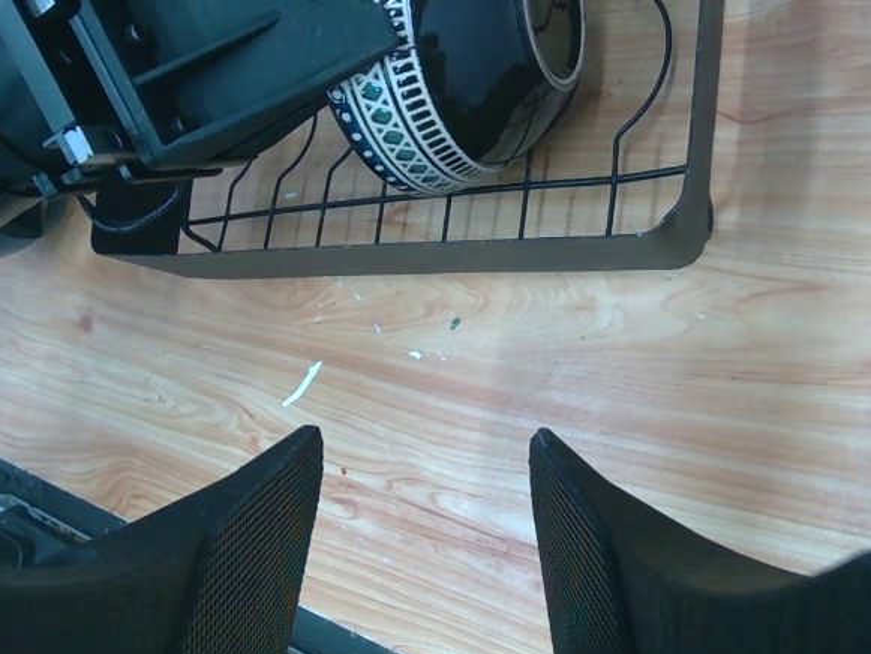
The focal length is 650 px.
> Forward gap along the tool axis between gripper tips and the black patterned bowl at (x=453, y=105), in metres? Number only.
0.111
